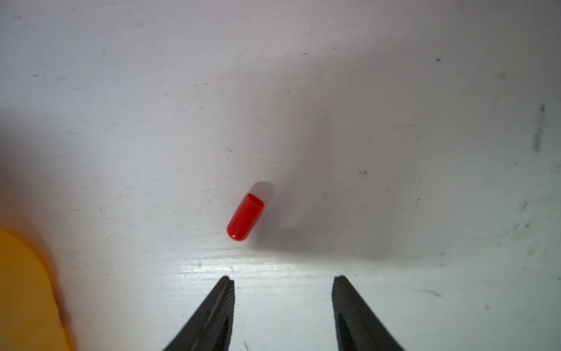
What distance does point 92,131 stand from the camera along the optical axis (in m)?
0.105

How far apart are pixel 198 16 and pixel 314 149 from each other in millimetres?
82

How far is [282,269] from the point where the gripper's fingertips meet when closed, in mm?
18

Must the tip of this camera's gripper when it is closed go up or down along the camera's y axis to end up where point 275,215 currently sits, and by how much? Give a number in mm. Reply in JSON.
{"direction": "up", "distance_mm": 29}

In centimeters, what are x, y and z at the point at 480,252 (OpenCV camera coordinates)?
(10.6, 3.9, 10.3)

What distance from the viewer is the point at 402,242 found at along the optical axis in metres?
0.106

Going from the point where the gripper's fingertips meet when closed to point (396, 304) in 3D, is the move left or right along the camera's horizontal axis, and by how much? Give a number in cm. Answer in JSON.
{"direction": "right", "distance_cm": 6.5}

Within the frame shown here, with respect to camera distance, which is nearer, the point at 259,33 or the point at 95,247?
the point at 259,33

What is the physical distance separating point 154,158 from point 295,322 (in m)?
0.120

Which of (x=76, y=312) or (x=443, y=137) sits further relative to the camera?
(x=76, y=312)

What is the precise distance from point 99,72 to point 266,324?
15.9cm

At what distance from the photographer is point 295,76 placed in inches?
3.78

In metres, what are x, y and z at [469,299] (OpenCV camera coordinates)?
(0.105, 0.064, 0.108)

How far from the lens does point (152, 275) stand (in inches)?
4.64

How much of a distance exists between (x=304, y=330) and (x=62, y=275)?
6.00 inches

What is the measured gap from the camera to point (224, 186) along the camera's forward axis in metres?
0.107

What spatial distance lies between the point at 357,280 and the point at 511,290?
3.19 inches

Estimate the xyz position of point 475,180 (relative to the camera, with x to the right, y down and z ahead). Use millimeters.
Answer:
(98, 3, 98)

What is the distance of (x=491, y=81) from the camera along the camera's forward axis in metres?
0.091

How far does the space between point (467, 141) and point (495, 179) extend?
23 millimetres

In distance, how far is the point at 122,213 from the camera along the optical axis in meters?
0.112

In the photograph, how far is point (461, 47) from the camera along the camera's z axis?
9.0 cm

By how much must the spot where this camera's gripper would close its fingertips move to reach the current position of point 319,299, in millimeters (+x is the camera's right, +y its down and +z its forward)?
(22, 18, 19)

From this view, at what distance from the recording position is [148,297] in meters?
0.120
